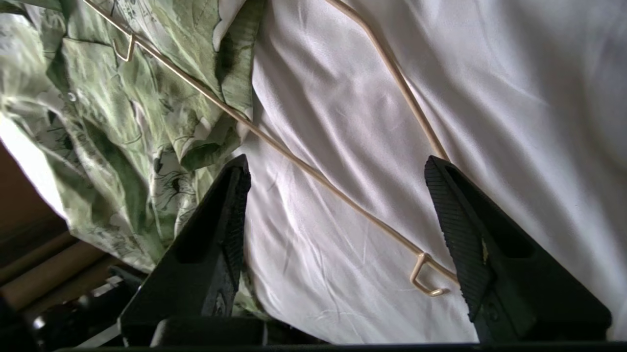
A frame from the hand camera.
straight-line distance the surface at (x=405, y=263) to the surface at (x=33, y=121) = 0.579 m.
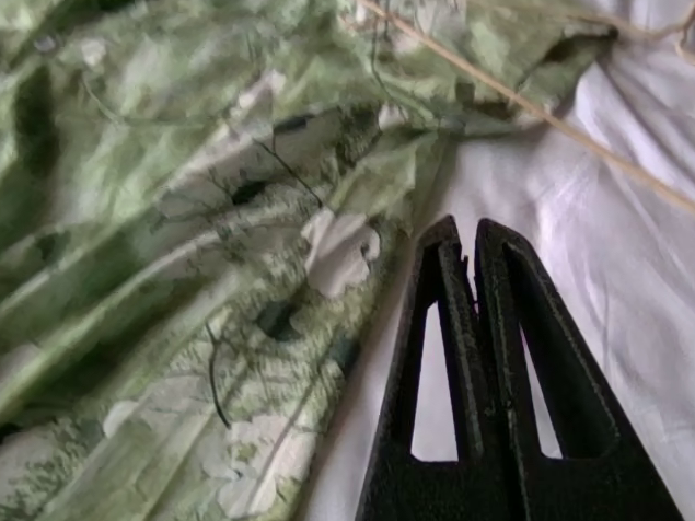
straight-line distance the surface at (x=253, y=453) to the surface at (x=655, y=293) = 0.197 m.
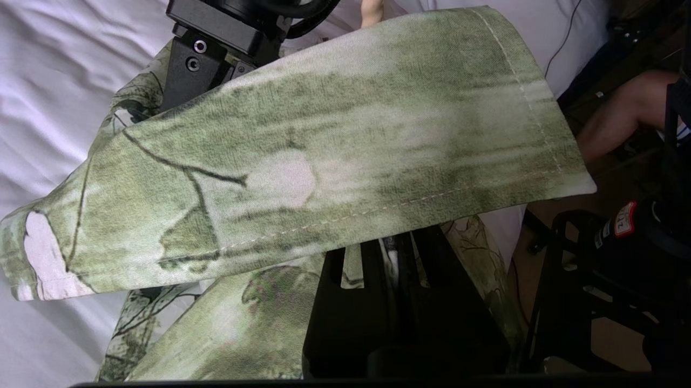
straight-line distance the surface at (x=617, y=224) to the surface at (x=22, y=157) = 0.535 m.
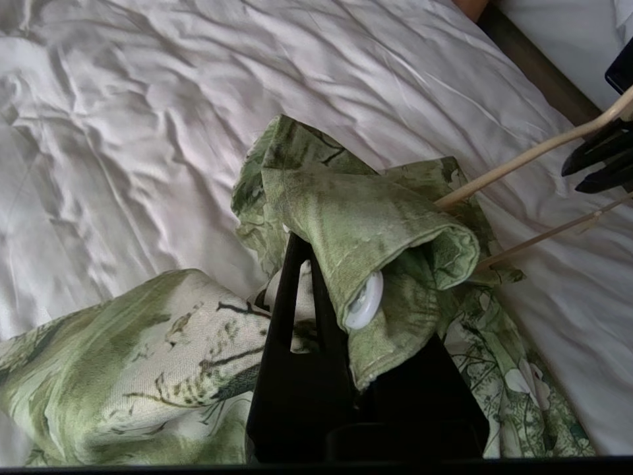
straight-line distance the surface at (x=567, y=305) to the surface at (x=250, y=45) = 0.466 m.
